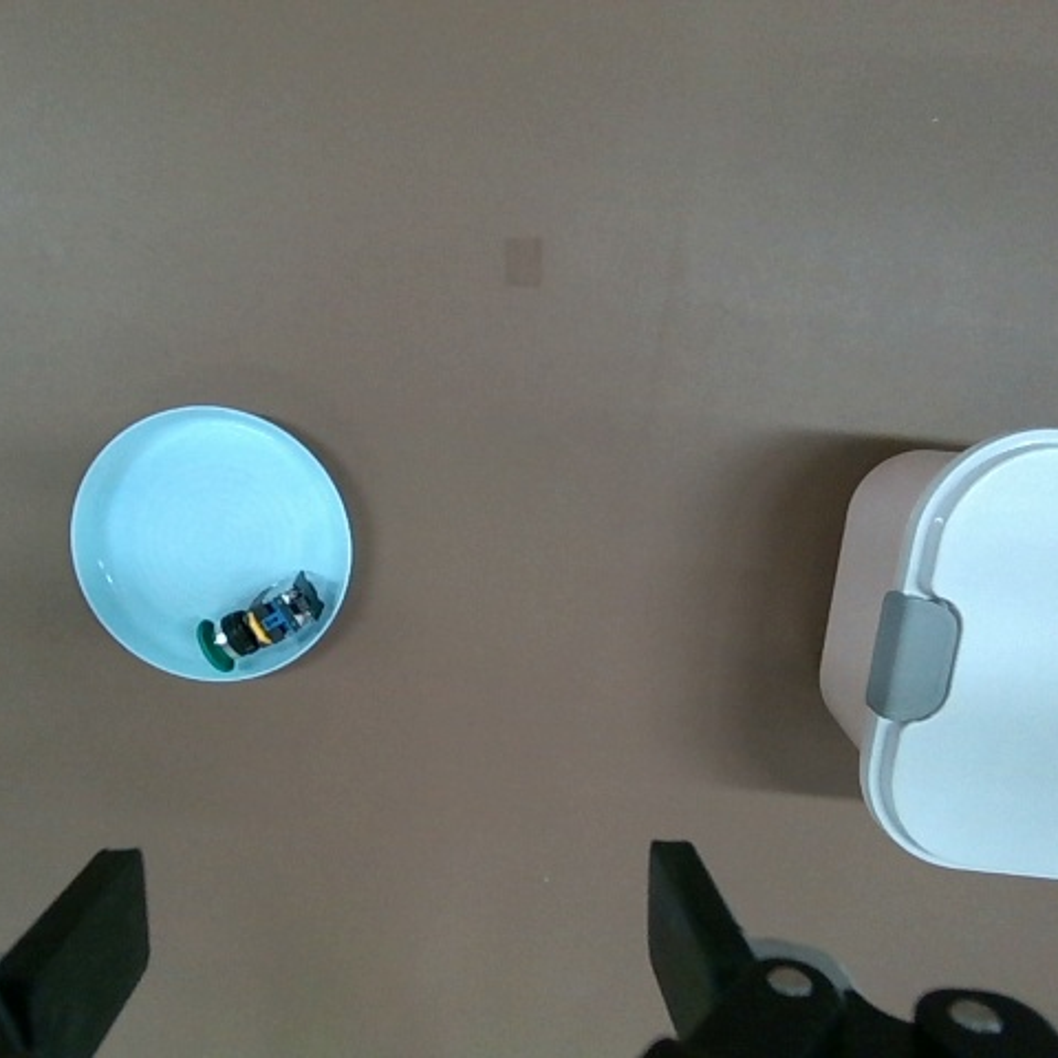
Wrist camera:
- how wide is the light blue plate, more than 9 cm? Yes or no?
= Yes.
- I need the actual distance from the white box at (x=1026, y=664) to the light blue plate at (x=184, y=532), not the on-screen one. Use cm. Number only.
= 49.6
